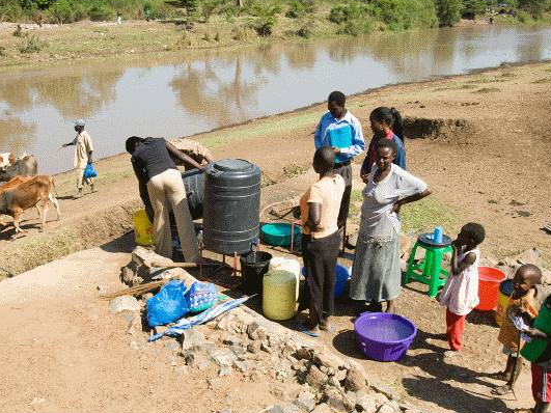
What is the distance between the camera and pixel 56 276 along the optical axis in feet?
21.0

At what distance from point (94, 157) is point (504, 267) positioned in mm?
11694

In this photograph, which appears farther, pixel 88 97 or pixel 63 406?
pixel 88 97

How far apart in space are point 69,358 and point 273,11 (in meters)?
42.8

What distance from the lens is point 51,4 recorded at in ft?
132

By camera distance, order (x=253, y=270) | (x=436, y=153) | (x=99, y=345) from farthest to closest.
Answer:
1. (x=436, y=153)
2. (x=253, y=270)
3. (x=99, y=345)

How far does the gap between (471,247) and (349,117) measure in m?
2.33

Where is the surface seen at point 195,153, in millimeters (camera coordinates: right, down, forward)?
(-1153, -763, 7827)

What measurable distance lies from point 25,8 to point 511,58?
32606mm

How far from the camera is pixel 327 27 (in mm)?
48595

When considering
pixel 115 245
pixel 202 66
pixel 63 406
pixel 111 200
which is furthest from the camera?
pixel 202 66

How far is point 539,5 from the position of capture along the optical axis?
67639 mm

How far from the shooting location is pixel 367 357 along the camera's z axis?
5188 millimetres

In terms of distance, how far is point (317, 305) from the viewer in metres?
5.33

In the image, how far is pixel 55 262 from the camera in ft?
22.7

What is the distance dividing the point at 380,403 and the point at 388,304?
1734mm

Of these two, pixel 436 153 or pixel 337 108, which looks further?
pixel 436 153

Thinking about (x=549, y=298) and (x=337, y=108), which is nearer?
(x=549, y=298)

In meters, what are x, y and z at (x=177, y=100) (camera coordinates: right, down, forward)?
(-3.97, -4.30, 22.17)

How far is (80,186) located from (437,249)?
718cm

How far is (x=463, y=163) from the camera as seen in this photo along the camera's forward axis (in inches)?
454

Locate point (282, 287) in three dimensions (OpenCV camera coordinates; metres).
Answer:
(0.07, 0.83, 5.52)

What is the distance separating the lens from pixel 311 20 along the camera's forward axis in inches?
1868
